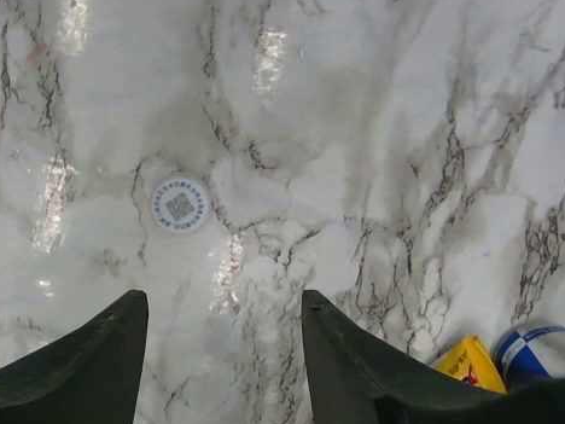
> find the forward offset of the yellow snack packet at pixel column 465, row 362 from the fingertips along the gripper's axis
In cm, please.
Roughly 3.5cm.
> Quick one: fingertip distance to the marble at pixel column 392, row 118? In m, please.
Roughly 0.147m.
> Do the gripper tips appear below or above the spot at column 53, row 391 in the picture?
Above.
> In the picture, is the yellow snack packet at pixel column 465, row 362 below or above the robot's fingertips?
Below.
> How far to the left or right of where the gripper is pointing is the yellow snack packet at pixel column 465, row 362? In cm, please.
Right by 13.1cm.
